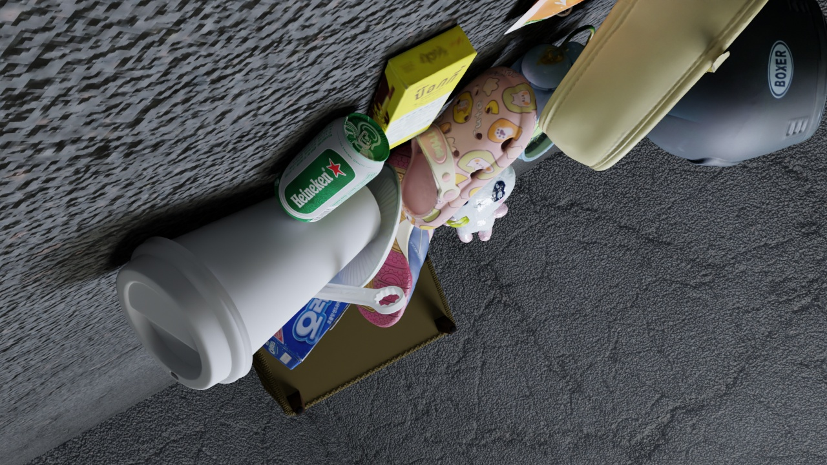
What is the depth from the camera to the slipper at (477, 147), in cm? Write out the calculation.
Edges: (530, 85), (403, 212)
True span across the view ≈ 17.5 cm
Span in pixels = sqrt((530 - 403)^2 + (212 - 85)^2) = 180 px
Focal length ≈ 590 px
Depth = focal length * true span / span in pixels = 590 * 17.5 / 180 = 57.4 cm
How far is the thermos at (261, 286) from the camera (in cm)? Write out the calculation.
Edges: (120, 304), (380, 218)
True span across the view ≈ 24.3 cm
Span in pixels = sqrt((380 - 120)^2 + (304 - 218)^2) = 274 px
Depth = focal length * true span / span in pixels = 590 * 24.3 / 274 = 52.3 cm
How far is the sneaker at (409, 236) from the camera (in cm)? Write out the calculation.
Edges: (411, 147), (375, 325)
True span across the view ≈ 22.5 cm
Span in pixels = sqrt((411 - 375)^2 + (325 - 147)^2) = 182 px
Depth = focal length * true span / span in pixels = 590 * 22.5 / 182 = 72.9 cm
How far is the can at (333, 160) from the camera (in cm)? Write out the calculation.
Edges: (282, 208), (379, 126)
True span across the view ≈ 10.1 cm
Span in pixels = sqrt((379 - 282)^2 + (208 - 126)^2) = 127 px
Depth = focal length * true span / span in pixels = 590 * 10.1 / 127 = 46.9 cm
